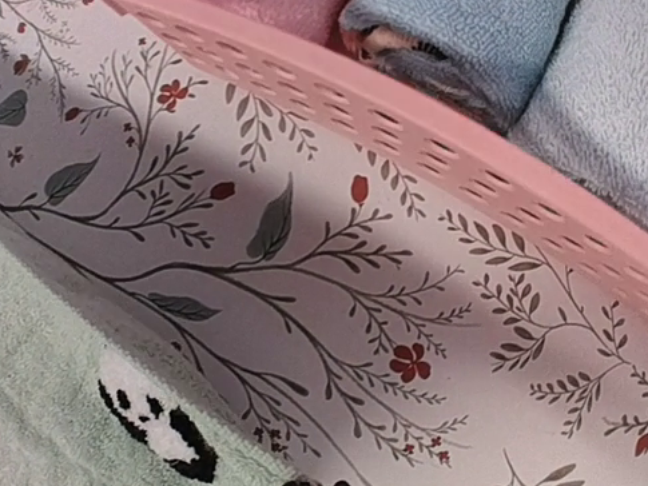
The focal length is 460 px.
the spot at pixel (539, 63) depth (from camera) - 0.12 metres
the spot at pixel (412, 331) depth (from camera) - 0.15 metres
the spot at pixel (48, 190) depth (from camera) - 0.18 metres
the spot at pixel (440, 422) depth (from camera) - 0.15 metres
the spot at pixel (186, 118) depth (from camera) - 0.17 metres
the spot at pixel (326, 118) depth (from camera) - 0.14 metres
